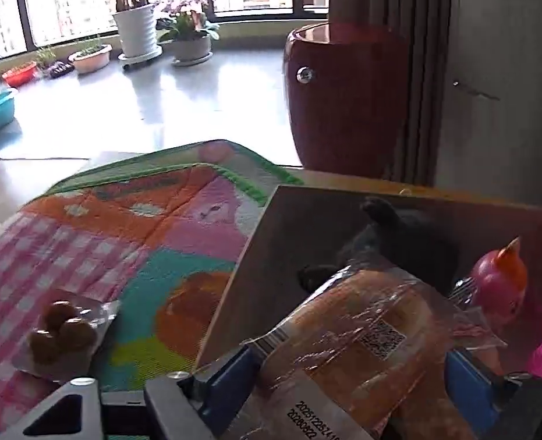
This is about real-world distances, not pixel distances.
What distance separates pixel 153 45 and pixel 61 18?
46.77 inches

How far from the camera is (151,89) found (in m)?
2.423

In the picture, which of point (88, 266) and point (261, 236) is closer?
point (261, 236)

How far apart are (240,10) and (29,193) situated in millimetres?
2035

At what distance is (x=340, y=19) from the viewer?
3.339 ft

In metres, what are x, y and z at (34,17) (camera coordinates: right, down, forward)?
(-2.235, -1.843, 3.243)

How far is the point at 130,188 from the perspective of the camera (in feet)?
1.442

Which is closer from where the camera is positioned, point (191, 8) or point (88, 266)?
point (88, 266)

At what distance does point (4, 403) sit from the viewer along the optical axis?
9.74 inches

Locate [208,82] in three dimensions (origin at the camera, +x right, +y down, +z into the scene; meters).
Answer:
(-0.371, -0.779, 2.382)

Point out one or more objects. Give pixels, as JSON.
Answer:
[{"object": "bread", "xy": [360, 354]}]

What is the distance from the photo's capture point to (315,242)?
0.914 ft

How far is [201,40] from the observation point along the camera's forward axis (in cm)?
268.1

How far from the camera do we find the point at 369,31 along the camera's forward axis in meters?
0.845

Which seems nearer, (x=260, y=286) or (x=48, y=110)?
(x=260, y=286)

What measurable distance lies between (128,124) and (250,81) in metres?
0.695

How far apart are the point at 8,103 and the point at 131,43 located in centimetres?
93.9

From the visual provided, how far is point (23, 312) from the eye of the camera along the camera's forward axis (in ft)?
1.030
